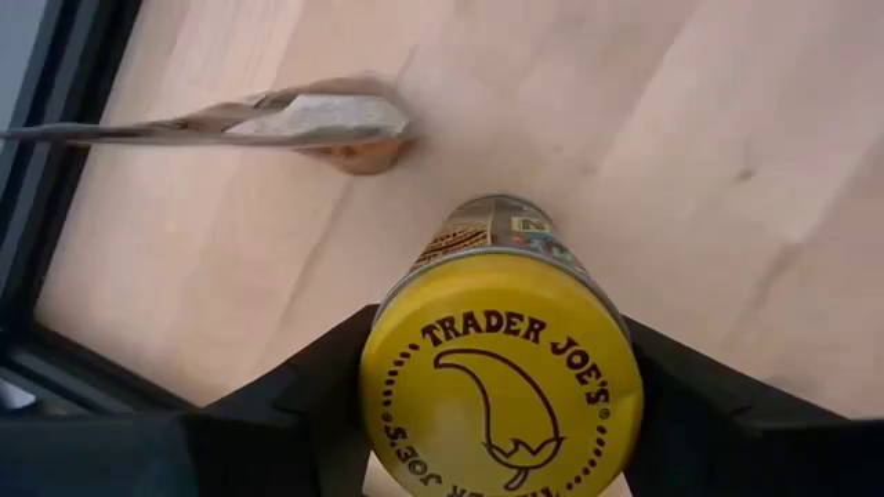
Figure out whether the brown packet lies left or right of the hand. left
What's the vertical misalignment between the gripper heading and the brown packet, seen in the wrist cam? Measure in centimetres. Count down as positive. -4.8
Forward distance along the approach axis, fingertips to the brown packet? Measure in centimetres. 3.6
